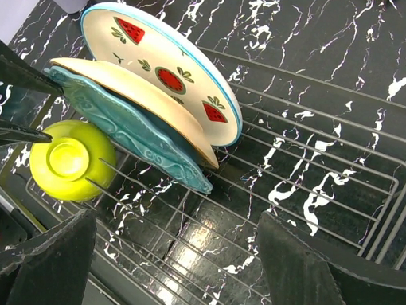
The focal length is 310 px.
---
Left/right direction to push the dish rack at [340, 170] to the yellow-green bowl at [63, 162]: left.
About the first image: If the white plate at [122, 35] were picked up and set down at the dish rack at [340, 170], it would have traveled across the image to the right.
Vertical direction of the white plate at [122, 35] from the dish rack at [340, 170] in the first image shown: up
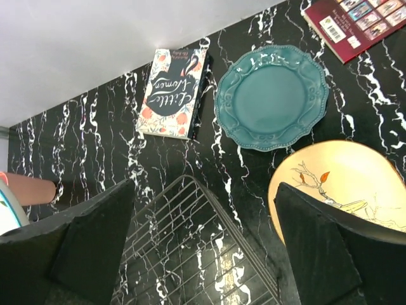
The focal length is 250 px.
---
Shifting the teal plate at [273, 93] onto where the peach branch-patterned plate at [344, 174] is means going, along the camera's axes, 95 mm to the right, 148 mm down and 77 mm back.
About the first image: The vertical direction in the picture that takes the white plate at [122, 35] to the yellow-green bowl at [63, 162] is down.
